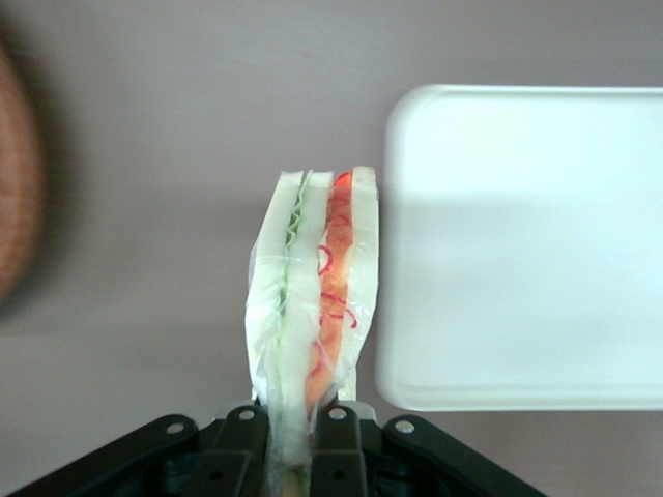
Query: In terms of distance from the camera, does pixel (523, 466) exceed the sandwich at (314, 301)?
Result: yes
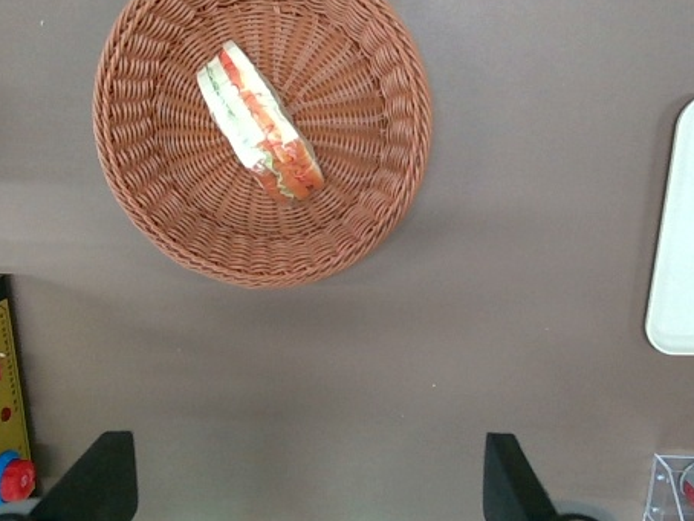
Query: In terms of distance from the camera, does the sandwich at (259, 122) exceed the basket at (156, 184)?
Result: no
